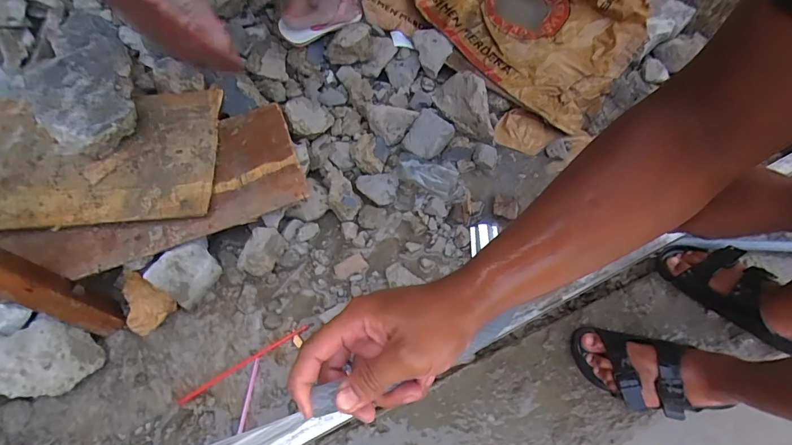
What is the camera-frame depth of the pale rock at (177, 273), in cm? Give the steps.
Opposite edges: (206, 238), (158, 289)
Physical size parallel to the image plane ~ 13.0 cm
Size in the image = sqrt((206 - 158)**2 + (289 - 238)**2) = 70 px
Focal length ~ 410 px
Depth = focal length * physical size / size in the image = 410 * 13.0 / 70 = 76.1 cm
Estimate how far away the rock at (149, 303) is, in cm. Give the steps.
Opposite edges: (138, 272), (138, 334)
Physical size parallel to the image plane ~ 11.7 cm
Size in the image = 334 - 272 = 62 px
Depth = focal length * physical size / size in the image = 410 * 11.7 / 62 = 77.4 cm
